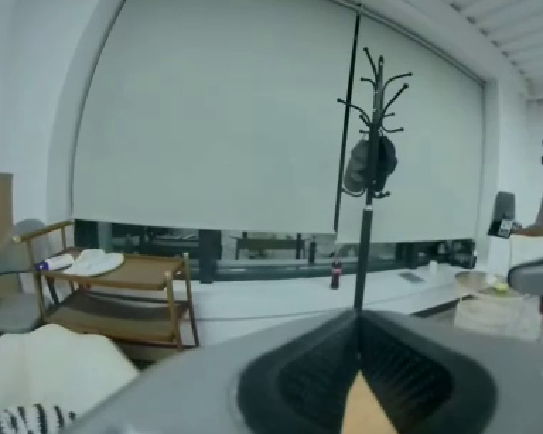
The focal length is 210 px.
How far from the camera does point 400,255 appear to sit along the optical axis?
1.76 meters

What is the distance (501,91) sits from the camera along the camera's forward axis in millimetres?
1207

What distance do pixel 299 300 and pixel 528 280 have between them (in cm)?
127.2

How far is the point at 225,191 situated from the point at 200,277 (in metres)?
0.58

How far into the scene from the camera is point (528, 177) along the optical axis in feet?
4.59

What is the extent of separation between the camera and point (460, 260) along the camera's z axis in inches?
60.33

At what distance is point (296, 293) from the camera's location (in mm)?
1363

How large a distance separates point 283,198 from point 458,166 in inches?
67.93

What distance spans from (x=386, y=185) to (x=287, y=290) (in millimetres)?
1037

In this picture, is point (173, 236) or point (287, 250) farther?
point (287, 250)

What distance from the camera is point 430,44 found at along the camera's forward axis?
1.25 metres

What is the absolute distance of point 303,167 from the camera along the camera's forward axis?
1.36 m

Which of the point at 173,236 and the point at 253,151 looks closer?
the point at 253,151

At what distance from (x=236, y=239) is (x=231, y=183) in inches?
49.73

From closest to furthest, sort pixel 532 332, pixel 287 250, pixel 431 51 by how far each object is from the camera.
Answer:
1. pixel 532 332
2. pixel 431 51
3. pixel 287 250

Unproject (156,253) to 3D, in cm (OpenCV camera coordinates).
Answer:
(-97.3, 30.5, 184.4)

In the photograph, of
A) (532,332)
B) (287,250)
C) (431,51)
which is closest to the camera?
(532,332)

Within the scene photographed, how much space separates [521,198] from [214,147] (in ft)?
10.87

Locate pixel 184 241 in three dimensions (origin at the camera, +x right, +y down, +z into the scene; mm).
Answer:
(-783, 214, 2007)

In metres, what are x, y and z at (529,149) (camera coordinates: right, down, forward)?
(3.277, -0.900, 1.350)

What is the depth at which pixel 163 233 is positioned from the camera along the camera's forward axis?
2.00 meters

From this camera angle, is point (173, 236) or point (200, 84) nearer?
point (200, 84)

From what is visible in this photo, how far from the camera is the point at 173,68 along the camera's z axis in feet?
3.94
